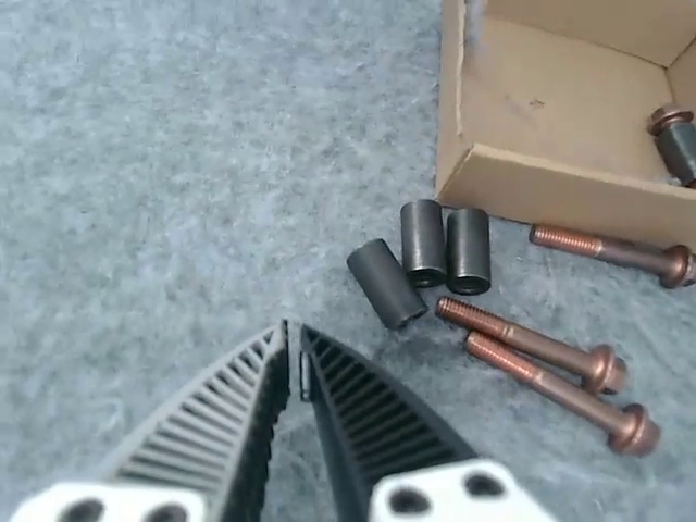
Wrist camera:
Which one's further back, the spot at (211, 286) or the spot at (189, 113)? Reply in plain English.
Farther: the spot at (189, 113)

How much further from the camera does the box at (544, 188) appear to be than the spot at (248, 431) in mm? No need to be exact. Reply in plain English.
It's 106 mm deeper.

What distance is the spot at (117, 325) from the camera at in mm? No need to be exact. Reply in plain English.
About 176 mm from the camera.

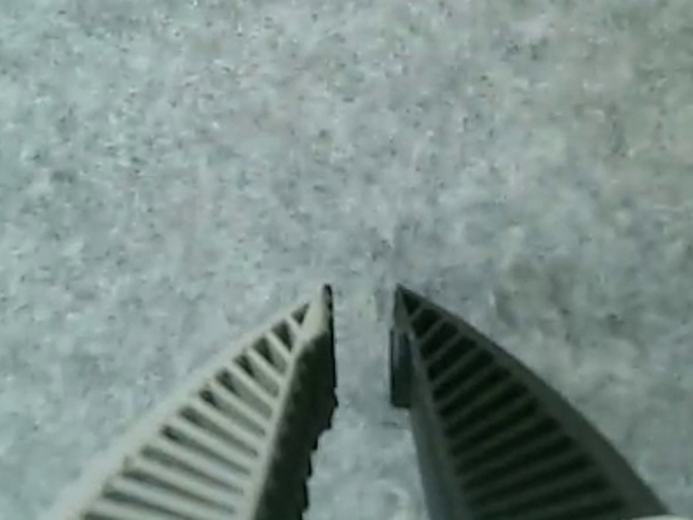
How much further from the camera does the spot at (624, 23) appear to be than the spot at (489, 444) in mm? No need to be exact. Reply in plain English.
It's 65 mm deeper.

What distance is the spot at (356, 217) from the camera at in mm? No need to be exact. Reply in plain English.
About 167 mm from the camera.

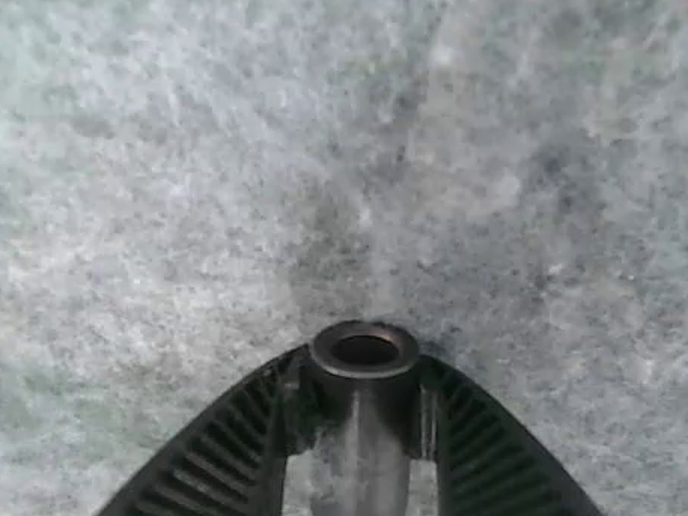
What distance is the spot at (487, 399) from the camera at in mm? No need to be exact. Reply in plain English.
About 109 mm from the camera.

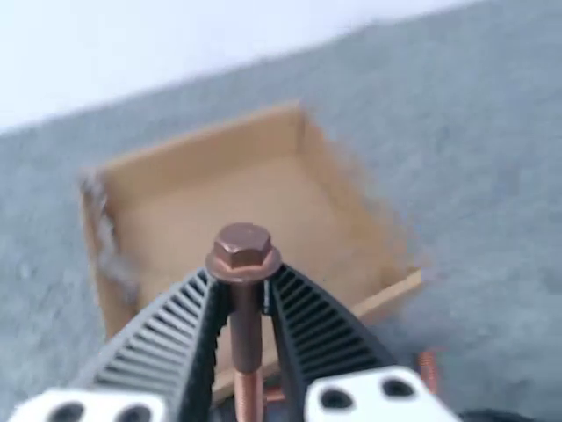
What distance is the copper bolt at (243, 253) from the camera at in mm? No need to be exact. Reply in plain English.
About 109 mm from the camera.

